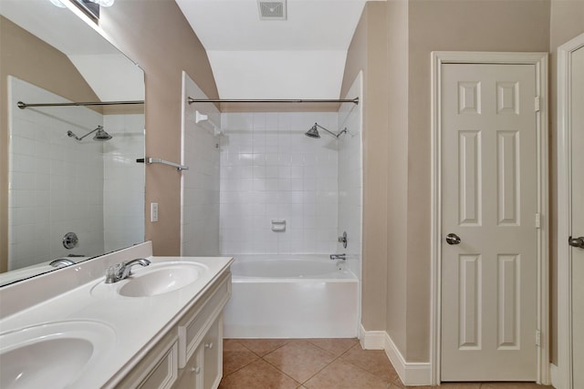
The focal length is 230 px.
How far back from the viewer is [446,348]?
146 centimetres

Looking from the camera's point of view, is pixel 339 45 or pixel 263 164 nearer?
pixel 339 45

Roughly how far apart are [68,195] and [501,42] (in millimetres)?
2515

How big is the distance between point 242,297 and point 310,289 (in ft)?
1.90

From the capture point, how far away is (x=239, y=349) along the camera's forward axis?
1.80 metres

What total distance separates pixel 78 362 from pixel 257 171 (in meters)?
2.50

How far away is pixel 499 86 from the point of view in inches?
57.6

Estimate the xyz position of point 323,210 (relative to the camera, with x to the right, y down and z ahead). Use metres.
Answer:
(0.40, 0.21, 2.99)

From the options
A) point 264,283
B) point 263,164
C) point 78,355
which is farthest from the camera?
point 263,164

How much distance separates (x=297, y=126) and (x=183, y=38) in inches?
59.1

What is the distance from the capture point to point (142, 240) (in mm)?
1399

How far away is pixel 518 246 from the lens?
57.4 inches

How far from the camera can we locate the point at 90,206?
109 cm

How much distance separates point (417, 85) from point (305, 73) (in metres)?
1.54

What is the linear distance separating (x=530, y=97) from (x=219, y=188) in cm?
290

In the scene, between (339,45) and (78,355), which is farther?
(339,45)

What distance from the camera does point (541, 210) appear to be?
1.45 m

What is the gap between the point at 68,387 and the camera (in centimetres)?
44

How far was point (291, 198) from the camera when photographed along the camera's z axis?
300 cm

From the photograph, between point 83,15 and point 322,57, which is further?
point 322,57

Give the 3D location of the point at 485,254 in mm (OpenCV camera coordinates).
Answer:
(1214, 377, 1456)

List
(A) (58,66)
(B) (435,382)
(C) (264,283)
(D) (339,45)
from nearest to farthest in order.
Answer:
(A) (58,66) → (B) (435,382) → (C) (264,283) → (D) (339,45)

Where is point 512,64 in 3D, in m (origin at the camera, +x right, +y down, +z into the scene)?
(1.39, -0.83, 1.47)
